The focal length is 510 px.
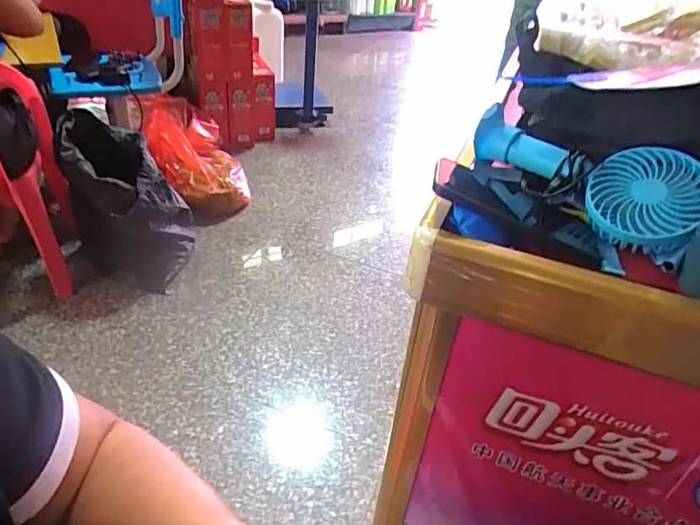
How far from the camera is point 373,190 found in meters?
1.756

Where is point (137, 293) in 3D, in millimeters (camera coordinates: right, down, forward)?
(-528, 77, 1260)

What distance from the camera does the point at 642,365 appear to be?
0.408 m

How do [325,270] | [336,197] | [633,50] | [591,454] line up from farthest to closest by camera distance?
[336,197] → [325,270] → [633,50] → [591,454]

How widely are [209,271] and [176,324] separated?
0.701 ft

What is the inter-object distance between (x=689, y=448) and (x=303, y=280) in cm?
106.0

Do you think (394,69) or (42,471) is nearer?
(42,471)

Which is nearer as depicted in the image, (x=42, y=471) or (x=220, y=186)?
(x=42, y=471)

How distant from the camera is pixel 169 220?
128.6cm

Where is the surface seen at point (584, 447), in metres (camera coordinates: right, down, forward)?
(0.229, 0.181, 0.491)

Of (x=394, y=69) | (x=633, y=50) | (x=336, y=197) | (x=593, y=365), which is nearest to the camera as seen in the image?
(x=593, y=365)

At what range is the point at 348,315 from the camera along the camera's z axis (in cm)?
131.9

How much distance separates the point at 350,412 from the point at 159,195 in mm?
702

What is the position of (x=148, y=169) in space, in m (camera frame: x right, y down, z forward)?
(-0.484, -0.224, 1.223)

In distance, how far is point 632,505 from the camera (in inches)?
19.85

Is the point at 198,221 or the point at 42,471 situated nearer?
the point at 42,471

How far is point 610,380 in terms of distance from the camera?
0.431 metres

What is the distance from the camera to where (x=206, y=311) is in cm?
126.2

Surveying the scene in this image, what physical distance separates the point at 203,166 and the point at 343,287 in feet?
1.850

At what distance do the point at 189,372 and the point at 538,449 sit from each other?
0.829 m

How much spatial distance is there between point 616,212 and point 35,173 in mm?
1198

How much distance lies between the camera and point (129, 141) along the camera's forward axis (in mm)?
1240

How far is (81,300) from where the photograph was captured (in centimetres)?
124.1
